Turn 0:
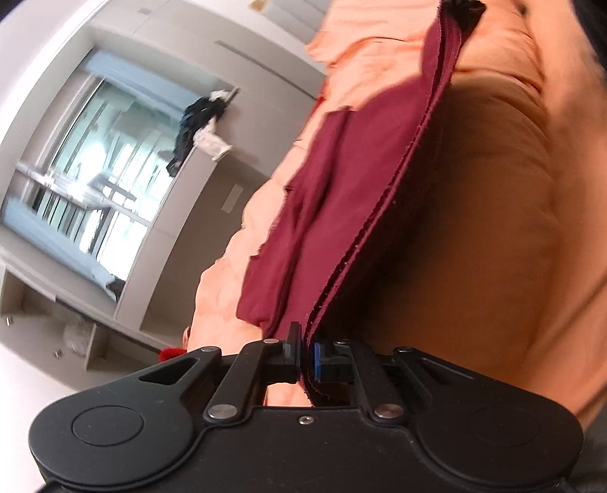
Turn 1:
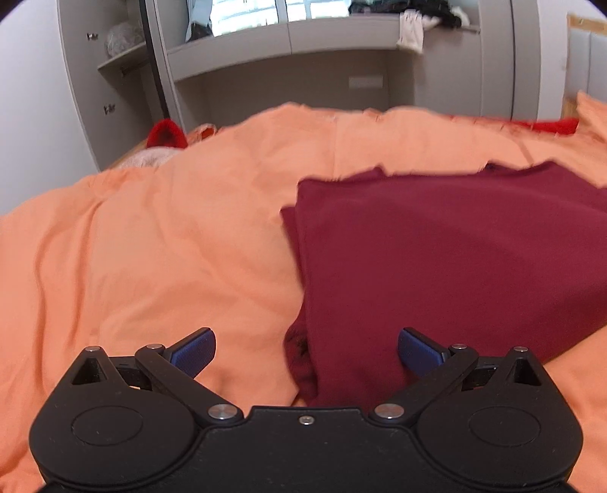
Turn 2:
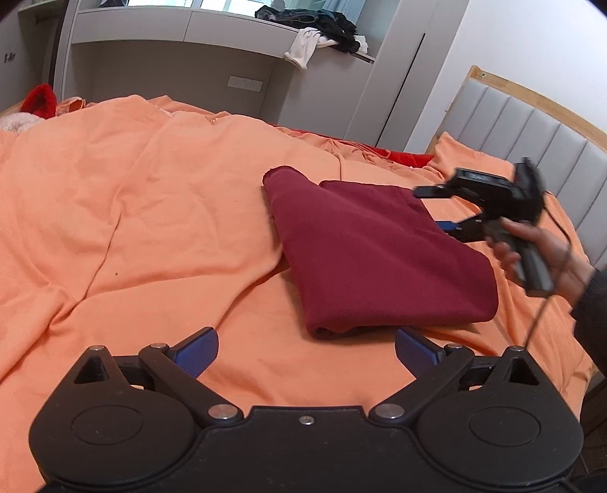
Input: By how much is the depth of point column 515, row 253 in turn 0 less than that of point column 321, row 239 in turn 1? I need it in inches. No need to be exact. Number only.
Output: 3
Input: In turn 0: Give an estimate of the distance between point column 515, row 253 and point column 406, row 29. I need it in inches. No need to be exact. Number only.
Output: 24
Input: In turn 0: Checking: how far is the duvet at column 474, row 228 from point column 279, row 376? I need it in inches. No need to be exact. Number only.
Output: 6
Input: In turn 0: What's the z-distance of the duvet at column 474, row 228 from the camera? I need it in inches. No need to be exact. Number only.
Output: 7
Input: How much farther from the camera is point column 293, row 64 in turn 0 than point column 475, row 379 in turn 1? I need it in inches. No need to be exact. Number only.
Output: 69
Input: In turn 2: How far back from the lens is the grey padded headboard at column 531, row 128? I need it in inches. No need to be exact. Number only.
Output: 36
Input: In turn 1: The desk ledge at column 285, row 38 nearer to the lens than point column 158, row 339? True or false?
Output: False.
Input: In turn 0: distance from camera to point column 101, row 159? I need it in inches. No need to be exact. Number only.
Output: 86
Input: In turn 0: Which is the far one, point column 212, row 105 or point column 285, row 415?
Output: point column 212, row 105
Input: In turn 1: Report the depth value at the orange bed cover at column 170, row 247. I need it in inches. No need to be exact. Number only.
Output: 11
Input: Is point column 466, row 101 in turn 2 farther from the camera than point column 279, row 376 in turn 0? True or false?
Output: True.
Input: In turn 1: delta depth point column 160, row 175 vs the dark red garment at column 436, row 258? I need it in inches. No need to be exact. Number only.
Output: 11
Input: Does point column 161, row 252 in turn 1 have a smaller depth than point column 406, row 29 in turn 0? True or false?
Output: True.
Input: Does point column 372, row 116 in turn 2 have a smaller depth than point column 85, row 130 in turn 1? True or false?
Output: False.
